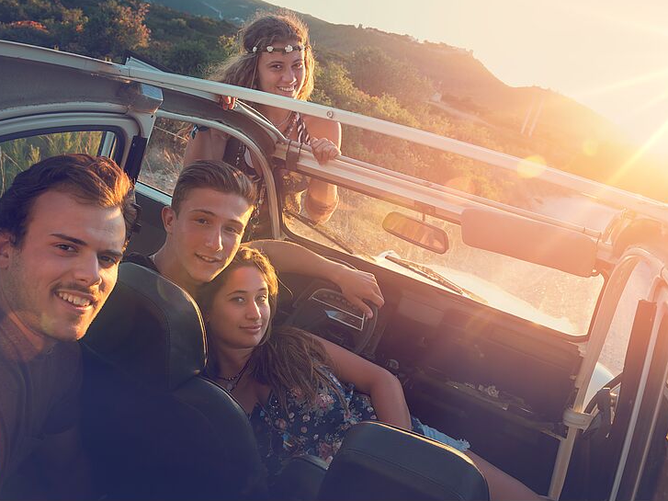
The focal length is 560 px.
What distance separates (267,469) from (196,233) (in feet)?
3.22

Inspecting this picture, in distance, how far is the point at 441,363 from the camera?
11.1 feet

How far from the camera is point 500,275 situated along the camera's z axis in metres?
4.60

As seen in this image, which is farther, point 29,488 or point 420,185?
point 420,185

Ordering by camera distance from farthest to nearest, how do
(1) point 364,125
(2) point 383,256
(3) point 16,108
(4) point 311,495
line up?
(2) point 383,256 → (1) point 364,125 → (4) point 311,495 → (3) point 16,108

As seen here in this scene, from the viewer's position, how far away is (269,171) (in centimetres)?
346

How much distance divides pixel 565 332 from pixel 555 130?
67.0 m

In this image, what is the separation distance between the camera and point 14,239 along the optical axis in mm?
1501

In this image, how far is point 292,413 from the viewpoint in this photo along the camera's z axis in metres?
2.29

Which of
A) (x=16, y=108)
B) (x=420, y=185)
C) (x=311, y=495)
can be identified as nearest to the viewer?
(x=16, y=108)

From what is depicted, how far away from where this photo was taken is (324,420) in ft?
7.67

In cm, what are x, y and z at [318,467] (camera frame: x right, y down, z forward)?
(-5, 71, 183)

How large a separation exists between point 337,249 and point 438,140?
1.82 metres

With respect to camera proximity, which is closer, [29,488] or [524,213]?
[29,488]

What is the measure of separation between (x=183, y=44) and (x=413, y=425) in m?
17.6

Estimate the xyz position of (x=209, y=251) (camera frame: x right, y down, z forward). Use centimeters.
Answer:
(-49, 0, 220)

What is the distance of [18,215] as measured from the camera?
1.50m

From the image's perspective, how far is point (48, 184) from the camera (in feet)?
5.02

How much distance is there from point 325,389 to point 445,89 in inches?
3115

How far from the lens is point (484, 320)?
3279 mm

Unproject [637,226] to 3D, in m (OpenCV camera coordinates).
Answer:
(1.04, -0.08, 1.92)

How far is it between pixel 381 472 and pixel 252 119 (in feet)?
7.66

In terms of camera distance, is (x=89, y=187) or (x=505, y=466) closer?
(x=89, y=187)
